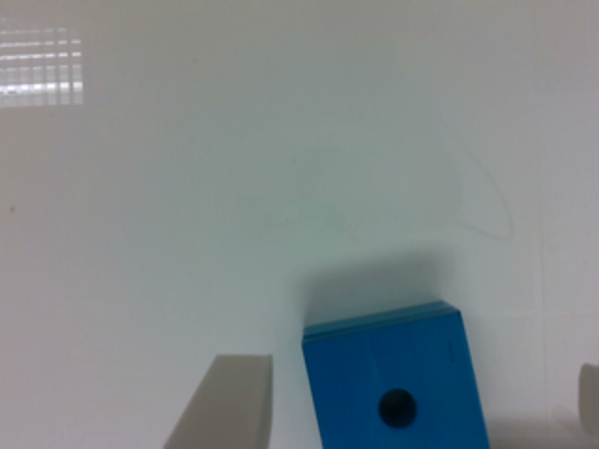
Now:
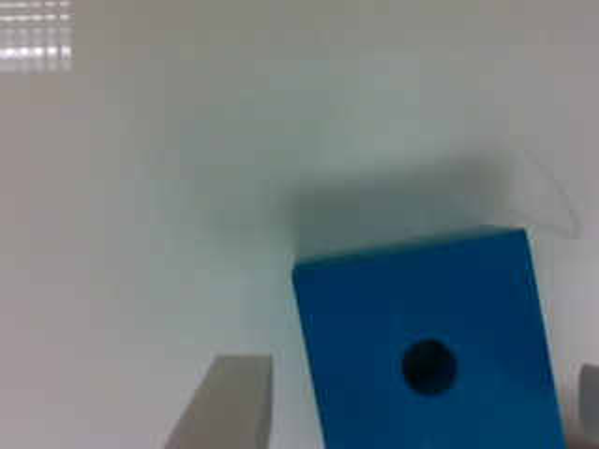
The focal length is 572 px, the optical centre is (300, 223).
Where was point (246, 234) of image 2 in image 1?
[268, 309]
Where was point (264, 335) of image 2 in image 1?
[282, 382]
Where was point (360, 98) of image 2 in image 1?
[348, 212]
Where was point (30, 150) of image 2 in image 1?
[114, 251]
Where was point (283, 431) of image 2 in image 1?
out of view
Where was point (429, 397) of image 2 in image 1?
[398, 428]
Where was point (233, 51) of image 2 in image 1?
[258, 180]
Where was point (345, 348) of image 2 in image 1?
[339, 395]
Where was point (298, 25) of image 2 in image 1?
[304, 162]
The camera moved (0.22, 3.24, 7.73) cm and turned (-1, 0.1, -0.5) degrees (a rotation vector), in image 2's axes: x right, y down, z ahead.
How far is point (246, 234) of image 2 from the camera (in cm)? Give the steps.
Match in image 1: (268, 309)
Lens distortion: small
Corrected for the turn = (268, 309) rotated by (1, -0.1, 0.5) degrees = (266, 299)
Parallax in y = 299 - 234 = 65 px
Pixels from centre = 299 - 223 = 76 px
Depth = (focal length * move down - pixels from centre * move ahead) / parallax = (572 * 3.24 - 76 * 7.73) / 65 = (1853.28 - 587.48) / 65 = 1265.8 / 65 = 19.5 cm
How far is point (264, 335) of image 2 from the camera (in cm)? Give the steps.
Match in image 1: (282, 382)
Lens distortion: small
Corrected for the turn = (282, 382) rotated by (1, -0.1, 0.5) degrees = (280, 371)
Parallax in y = 371 - 335 = 36 px
Pixels from centre = 371 - 223 = 148 px
Depth = (focal length * move down - pixels from centre * move ahead) / parallax = (572 * 3.24 - 148 * 7.73) / 36 = (1853.28 - 1144.04) / 36 = 709.24 / 36 = 19.7 cm
